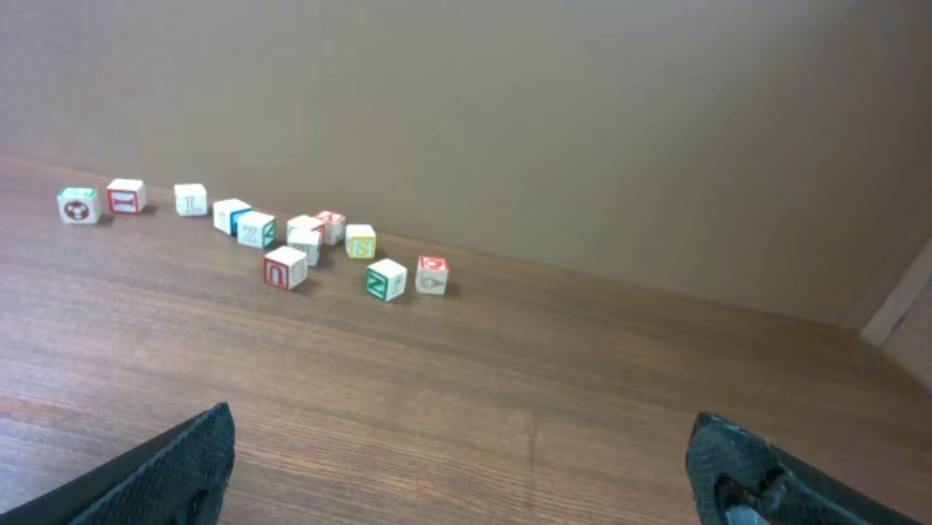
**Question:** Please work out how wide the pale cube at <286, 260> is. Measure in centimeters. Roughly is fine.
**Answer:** 4

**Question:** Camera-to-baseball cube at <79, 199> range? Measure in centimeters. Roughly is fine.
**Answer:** 49

